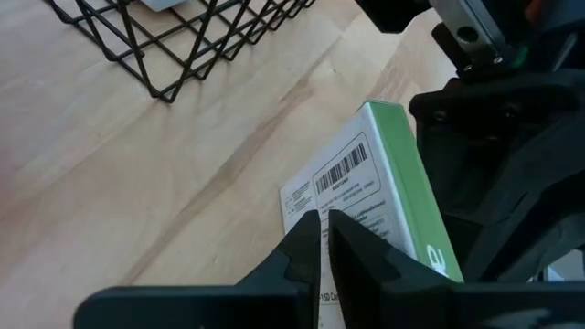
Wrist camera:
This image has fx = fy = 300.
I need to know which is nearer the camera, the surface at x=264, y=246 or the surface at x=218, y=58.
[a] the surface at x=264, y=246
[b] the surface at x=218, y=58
a
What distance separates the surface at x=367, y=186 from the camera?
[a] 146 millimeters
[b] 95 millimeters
b
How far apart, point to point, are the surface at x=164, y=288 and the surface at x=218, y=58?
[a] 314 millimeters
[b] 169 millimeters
b
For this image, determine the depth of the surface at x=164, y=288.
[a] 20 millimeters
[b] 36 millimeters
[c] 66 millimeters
b
